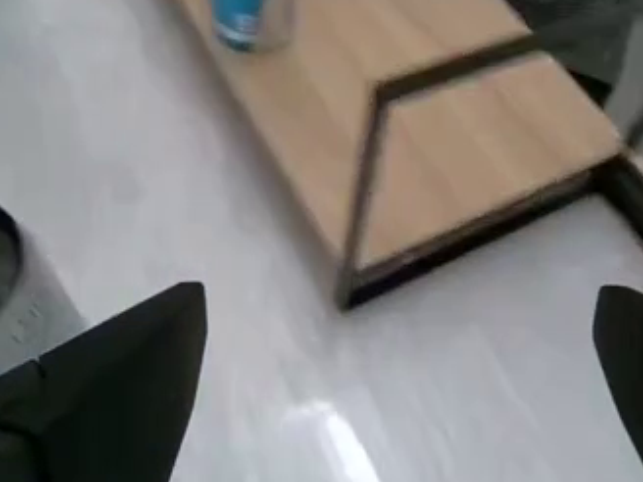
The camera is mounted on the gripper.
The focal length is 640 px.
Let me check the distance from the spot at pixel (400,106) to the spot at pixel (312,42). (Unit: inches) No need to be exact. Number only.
3
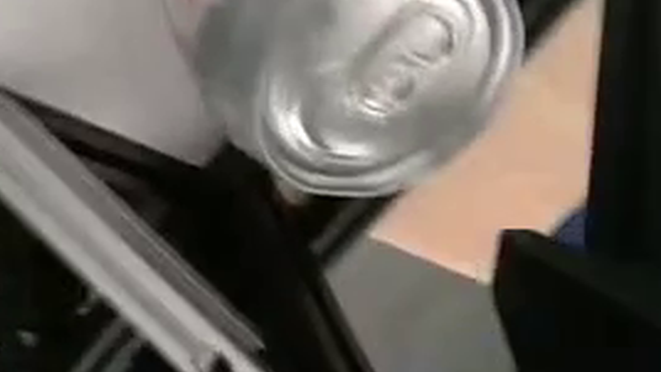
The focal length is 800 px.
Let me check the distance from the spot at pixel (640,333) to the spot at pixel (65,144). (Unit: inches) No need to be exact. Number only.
9
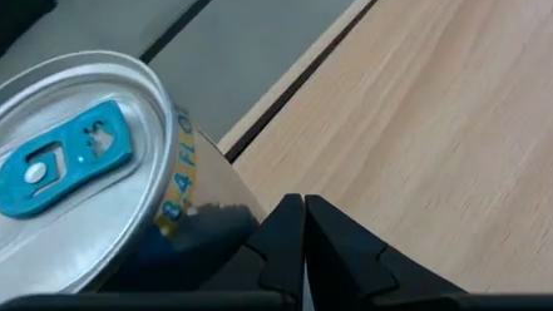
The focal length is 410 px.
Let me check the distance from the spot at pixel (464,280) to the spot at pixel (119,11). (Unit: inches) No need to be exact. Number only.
86
